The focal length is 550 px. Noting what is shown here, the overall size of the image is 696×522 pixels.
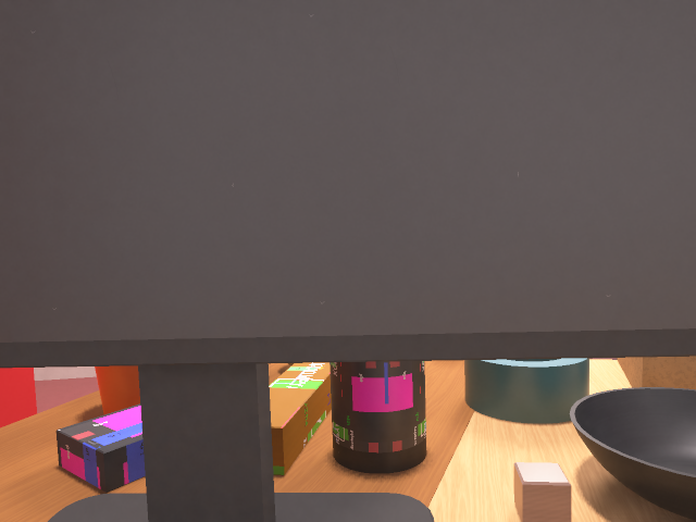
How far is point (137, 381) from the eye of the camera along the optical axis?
1.611ft

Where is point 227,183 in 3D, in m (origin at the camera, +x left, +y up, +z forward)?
(0.051, 0.033, 0.231)

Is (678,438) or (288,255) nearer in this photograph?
(288,255)

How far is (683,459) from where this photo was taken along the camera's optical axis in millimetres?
371

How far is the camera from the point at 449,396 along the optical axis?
0.53m

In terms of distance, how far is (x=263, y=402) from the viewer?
0.853 feet

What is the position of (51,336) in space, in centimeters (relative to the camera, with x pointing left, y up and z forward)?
(13.1, -3.3, 24.2)

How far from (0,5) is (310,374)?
35.7cm

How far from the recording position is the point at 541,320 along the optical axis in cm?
22.8

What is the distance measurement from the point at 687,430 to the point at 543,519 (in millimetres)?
157

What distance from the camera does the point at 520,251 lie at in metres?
0.23

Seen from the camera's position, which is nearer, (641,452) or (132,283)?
(132,283)

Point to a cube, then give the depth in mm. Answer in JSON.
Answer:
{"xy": [542, 493], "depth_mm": 303}

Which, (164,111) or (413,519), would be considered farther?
(413,519)

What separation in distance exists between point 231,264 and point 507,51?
14.4 centimetres

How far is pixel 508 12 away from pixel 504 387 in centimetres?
32.5

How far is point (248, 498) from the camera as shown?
9.94 inches

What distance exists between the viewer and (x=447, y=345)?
231mm
